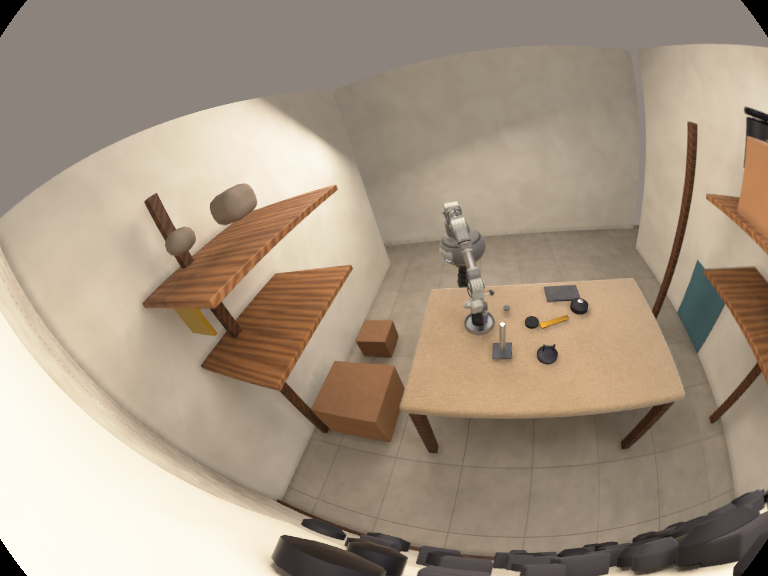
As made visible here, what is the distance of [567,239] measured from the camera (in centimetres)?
292.1

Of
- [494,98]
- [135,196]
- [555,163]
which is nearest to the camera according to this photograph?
[135,196]

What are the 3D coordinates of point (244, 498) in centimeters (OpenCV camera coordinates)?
(-54.5, 82.2, 76.2)

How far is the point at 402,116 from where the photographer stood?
111.30 inches

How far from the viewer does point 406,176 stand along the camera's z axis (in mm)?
3322

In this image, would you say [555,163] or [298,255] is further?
[555,163]

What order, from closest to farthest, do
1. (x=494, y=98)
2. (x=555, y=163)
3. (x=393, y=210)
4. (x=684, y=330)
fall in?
1. (x=684, y=330)
2. (x=494, y=98)
3. (x=555, y=163)
4. (x=393, y=210)

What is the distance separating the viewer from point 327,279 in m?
1.47

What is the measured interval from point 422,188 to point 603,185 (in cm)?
239.3

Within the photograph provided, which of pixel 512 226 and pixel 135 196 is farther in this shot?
pixel 512 226

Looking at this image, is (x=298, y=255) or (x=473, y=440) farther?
(x=298, y=255)

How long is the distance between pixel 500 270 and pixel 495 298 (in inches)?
57.09

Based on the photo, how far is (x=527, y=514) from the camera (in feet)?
3.45

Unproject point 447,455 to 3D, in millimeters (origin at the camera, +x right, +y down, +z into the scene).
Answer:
(413, 1090, 1541)

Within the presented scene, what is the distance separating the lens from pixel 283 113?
1.78m

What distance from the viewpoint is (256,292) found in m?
1.59

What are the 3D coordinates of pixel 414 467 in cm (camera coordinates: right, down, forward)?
(19.9, 117.2, 153.7)

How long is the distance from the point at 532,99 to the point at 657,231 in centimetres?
195.5

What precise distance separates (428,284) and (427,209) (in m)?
1.11

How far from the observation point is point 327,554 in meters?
0.11

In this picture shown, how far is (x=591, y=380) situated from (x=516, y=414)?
1.299 feet

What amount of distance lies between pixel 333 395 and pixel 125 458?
1.77 metres

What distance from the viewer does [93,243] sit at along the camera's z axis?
0.68m
